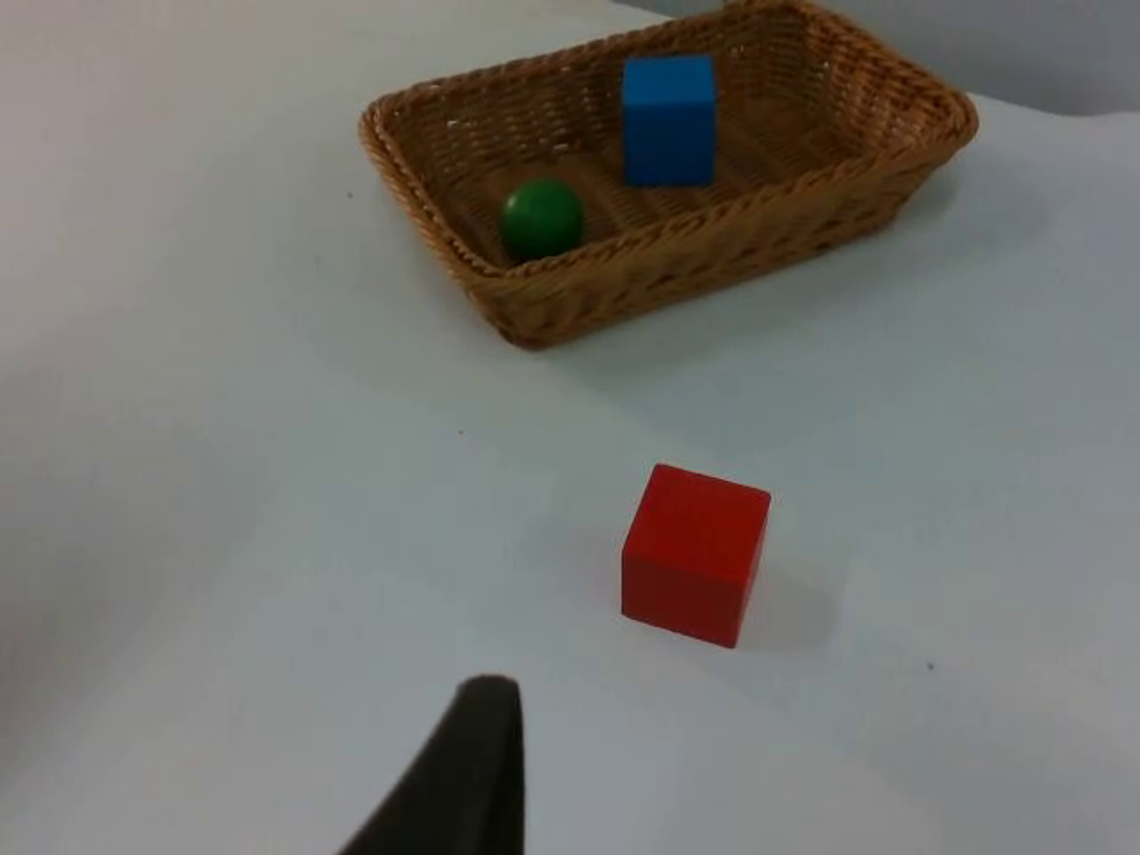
Q: I'm curious how wide the red cube is.
A: Somewhere near 5.1 centimeters.
Q: What's farther from the viewpoint: the basket or the red cube?
A: Probably the basket.
Q: How far is the red cube at (695, 554) from the basket at (749, 241)?
A: approx 21.1 centimeters
